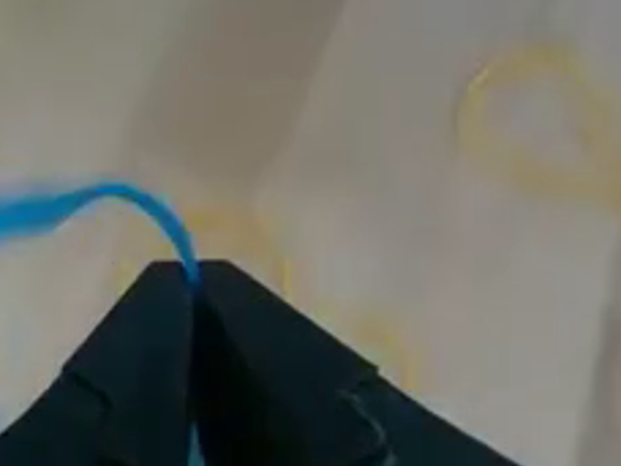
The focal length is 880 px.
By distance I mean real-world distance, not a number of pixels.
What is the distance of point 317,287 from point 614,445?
80mm

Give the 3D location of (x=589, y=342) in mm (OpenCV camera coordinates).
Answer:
(70, 28, 257)

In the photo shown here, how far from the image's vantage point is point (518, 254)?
0.267 meters

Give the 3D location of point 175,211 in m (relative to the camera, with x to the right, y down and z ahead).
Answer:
(-0.040, -0.006, 0.257)

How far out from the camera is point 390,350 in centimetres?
24.6

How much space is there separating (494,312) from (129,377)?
0.194 meters

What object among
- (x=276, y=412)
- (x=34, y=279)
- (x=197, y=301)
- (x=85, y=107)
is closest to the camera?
(x=276, y=412)

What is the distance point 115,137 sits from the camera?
0.874ft

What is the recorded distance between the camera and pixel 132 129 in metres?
0.268

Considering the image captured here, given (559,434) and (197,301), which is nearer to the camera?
(197,301)

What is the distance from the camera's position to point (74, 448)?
0.061m

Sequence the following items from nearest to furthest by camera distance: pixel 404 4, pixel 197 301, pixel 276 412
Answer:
1. pixel 276 412
2. pixel 197 301
3. pixel 404 4

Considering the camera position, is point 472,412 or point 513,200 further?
point 513,200

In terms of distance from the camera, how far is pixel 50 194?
0.253 m

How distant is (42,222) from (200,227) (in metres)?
0.046

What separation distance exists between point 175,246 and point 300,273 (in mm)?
36

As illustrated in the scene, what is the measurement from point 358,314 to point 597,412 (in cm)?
6.2

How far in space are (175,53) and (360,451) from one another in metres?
0.237

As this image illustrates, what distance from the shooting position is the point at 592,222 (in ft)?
0.904

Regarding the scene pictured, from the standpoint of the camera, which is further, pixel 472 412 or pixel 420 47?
pixel 420 47

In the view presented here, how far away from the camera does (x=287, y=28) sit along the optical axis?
29.6 cm

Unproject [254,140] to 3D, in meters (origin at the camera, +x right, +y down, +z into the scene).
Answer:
(-0.018, -0.028, 0.273)

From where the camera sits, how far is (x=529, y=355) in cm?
25.2
